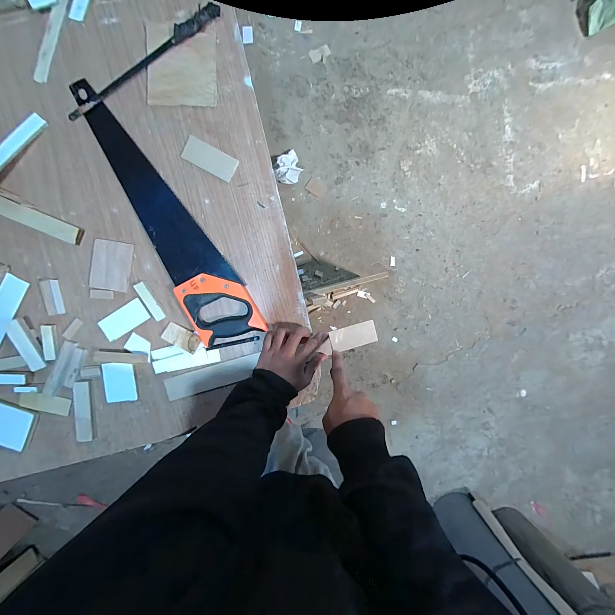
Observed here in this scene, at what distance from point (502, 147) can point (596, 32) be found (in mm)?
693

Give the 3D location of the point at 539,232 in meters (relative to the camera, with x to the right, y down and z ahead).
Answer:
(1.102, -0.357, 1.320)

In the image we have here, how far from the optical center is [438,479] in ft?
4.472

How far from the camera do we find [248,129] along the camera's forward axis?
50.3 cm

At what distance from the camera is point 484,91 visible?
1.283 m

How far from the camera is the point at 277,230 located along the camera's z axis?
0.517 meters

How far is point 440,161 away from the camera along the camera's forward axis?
128.4 cm

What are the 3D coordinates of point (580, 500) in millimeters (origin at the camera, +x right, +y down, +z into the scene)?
(1370, 966, 1391)

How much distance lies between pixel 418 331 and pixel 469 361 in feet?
0.929

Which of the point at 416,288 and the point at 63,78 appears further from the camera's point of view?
the point at 416,288

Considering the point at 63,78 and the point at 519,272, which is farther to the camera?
the point at 519,272

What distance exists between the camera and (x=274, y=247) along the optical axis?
51.9 centimetres

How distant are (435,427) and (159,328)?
1334 millimetres

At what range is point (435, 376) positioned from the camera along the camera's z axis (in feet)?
4.355

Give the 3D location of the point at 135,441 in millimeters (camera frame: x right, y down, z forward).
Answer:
(-333, 259, 538)

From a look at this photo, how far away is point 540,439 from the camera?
1.357 m

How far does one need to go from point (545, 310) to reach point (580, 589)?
3.659 feet

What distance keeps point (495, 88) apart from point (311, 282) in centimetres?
123.9

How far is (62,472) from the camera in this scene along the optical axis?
1415 millimetres

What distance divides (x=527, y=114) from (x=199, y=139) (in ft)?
5.217

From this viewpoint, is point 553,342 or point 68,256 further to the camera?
point 553,342
